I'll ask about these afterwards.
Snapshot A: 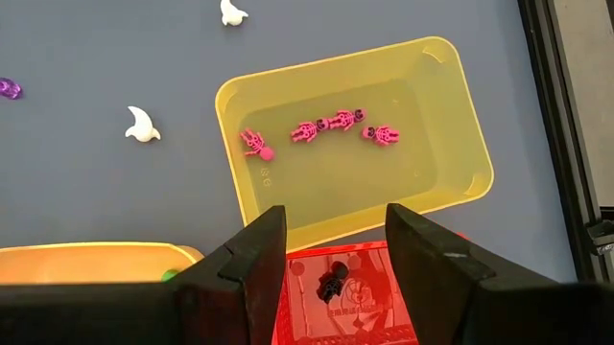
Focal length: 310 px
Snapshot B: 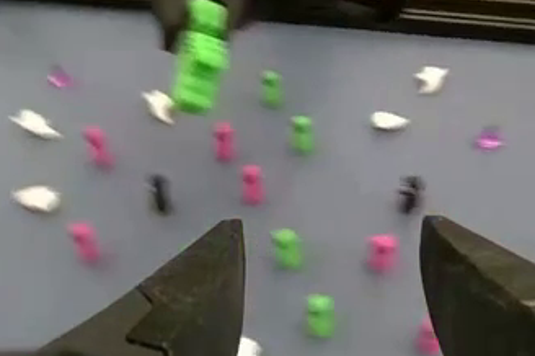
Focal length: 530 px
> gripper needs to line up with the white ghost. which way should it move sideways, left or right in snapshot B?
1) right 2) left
2) left
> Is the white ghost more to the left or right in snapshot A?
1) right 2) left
2) left
